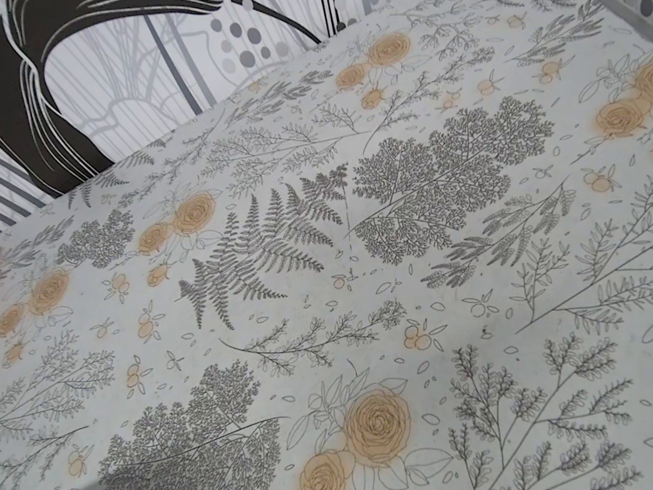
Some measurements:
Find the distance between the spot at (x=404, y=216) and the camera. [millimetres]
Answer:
About 286 millimetres.
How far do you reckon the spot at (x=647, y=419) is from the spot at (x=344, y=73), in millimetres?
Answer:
Straight line: 333 millimetres.
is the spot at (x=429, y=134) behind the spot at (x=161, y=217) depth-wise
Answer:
No.
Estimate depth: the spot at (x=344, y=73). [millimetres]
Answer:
Somewhere near 389 millimetres.
